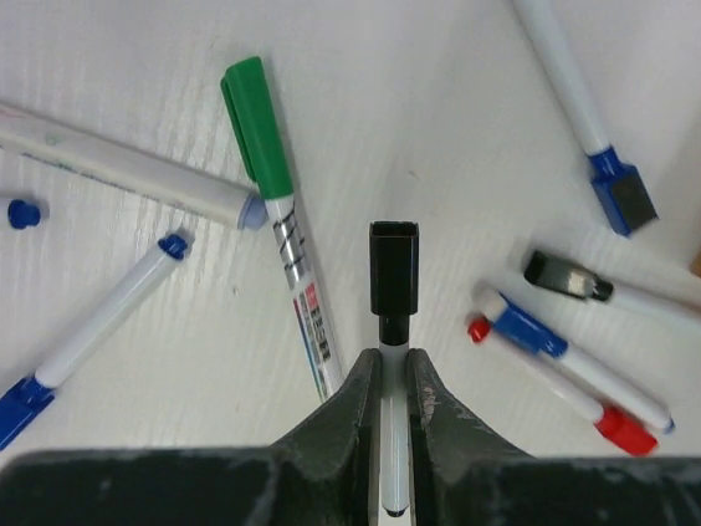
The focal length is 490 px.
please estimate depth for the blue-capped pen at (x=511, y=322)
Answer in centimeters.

about 18.0 centimeters

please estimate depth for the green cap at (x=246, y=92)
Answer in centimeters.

about 14.3 centimeters

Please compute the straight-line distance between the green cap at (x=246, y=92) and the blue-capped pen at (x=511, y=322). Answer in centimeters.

about 11.8 centimeters

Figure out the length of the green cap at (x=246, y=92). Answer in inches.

about 1.6 inches

